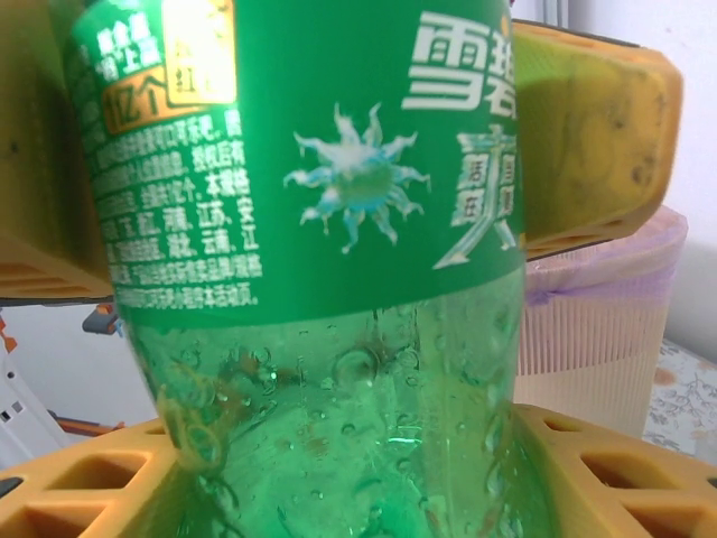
Which is closer to the camera if you compare the surface at (x=16, y=386) and the surface at (x=44, y=322)?
The surface at (x=16, y=386)
Tell me the distance between the camera and the surface at (x=380, y=467).
61 millimeters
What's the camera's distance to the surface at (x=579, y=80)?
65 millimeters
Now find how far the surface at (x=434, y=140) is from the surface at (x=579, y=80).
28 millimeters
What's the distance from my viewpoint to the surface at (x=434, y=140)?
55 millimeters
Tell me the distance between the camera and the surface at (x=547, y=169).
73 millimeters
Measure how far the surface at (x=380, y=467) and the surface at (x=16, y=386) are from each other.
422 millimeters
